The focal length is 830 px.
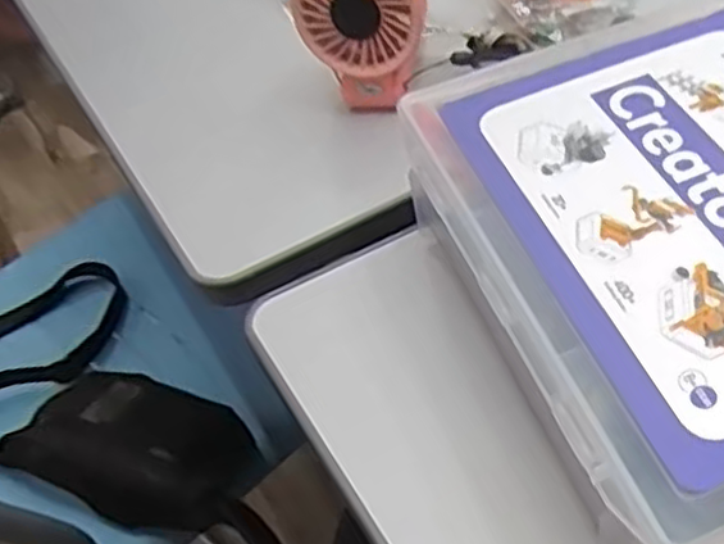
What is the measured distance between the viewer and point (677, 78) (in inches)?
16.89

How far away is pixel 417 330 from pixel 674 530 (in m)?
0.264

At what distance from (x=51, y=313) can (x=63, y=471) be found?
213 mm

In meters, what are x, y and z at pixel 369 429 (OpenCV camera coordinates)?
(0.007, 0.108, 0.580)

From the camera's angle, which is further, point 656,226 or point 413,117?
point 413,117

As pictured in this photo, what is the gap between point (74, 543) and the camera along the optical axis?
0.634m

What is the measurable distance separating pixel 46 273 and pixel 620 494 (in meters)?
0.691

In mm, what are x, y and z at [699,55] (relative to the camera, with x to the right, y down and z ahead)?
(184, -120, 438)

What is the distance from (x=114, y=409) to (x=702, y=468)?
536mm

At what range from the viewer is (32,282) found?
87.3 centimetres

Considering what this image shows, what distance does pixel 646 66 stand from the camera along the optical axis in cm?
44.1

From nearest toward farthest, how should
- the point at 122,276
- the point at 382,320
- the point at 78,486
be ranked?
the point at 382,320
the point at 78,486
the point at 122,276

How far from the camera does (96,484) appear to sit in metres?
0.674

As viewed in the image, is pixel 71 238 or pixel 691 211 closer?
pixel 691 211

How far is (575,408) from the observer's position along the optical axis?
323 millimetres

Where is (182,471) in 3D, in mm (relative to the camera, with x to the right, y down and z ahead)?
(-128, 150, 663)

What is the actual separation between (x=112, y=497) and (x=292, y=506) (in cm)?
40.6

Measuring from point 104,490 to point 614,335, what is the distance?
465 millimetres

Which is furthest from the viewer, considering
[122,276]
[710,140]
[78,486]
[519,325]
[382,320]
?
[122,276]

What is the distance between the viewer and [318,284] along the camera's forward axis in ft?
1.608

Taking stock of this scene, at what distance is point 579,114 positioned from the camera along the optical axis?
42.1 cm

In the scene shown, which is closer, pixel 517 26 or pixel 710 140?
pixel 710 140

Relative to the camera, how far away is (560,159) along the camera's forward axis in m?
0.406
